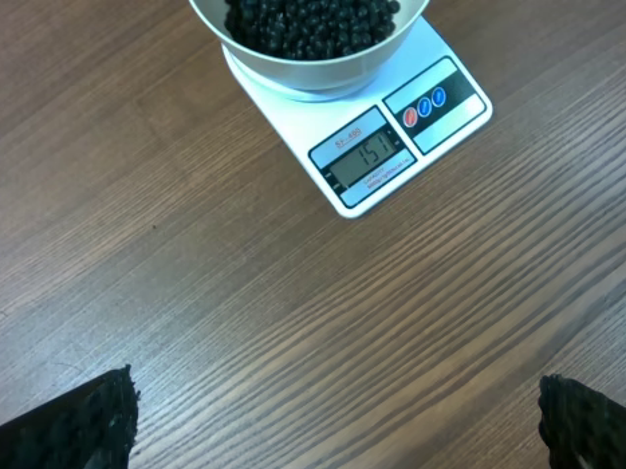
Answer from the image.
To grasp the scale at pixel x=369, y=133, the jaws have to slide right.
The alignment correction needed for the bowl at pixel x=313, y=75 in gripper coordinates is 23 mm left and 46 mm up.
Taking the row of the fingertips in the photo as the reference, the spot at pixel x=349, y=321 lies above it.
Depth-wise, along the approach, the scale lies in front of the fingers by 267 mm.
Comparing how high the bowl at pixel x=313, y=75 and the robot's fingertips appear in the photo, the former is higher.
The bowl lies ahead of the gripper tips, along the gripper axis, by 221 mm.
